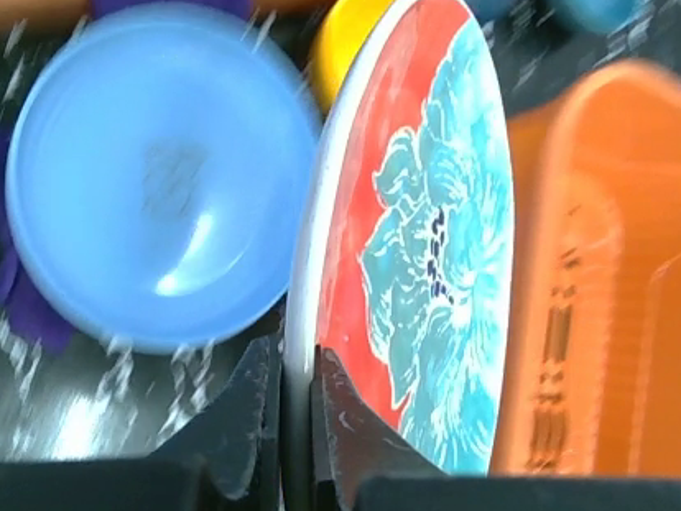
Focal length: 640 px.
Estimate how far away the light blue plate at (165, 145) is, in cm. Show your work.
Actual size ≈ 19.8 cm
Edges: (122, 340), (193, 7)
Apparent size = √((193 − 122)² + (340 − 7)²) = 340 px
Distance = focal length × actual size / apparent size = 640 × 19.8 / 340 = 37.3 cm
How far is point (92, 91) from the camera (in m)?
0.355
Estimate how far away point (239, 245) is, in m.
0.429
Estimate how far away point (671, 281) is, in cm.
55.5
